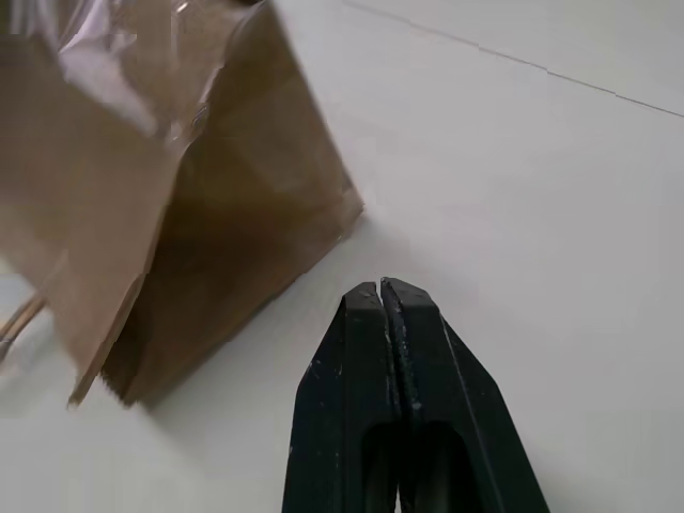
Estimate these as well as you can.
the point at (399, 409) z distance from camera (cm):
6
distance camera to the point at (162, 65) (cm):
10
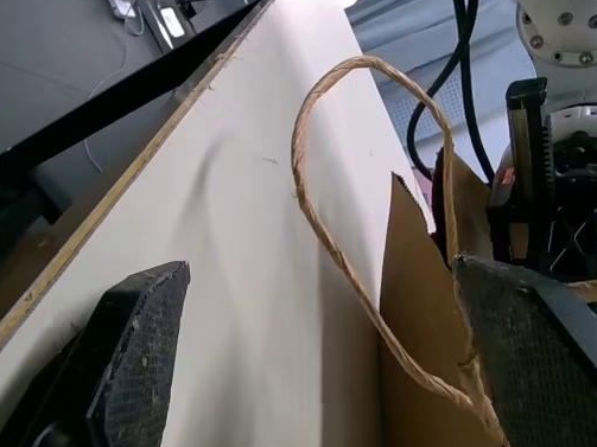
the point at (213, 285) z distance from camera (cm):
13
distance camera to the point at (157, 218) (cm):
11
